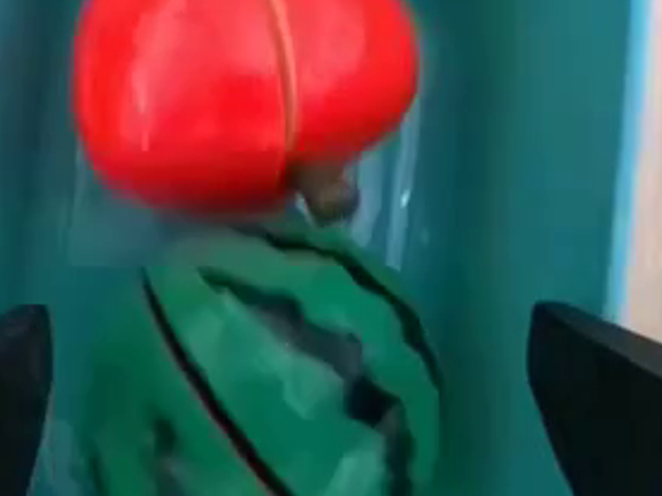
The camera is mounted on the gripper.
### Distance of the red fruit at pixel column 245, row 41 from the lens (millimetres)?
Approximately 111 millimetres.

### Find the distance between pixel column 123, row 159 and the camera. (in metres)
Approximately 0.116 metres.

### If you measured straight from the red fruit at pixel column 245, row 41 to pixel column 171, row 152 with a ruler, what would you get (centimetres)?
Approximately 2.0 centimetres.

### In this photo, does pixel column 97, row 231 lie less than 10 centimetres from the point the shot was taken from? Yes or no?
No.

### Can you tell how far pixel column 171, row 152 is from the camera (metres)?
Approximately 0.115 metres.

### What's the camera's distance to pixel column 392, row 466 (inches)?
Approximately 4.6 inches.

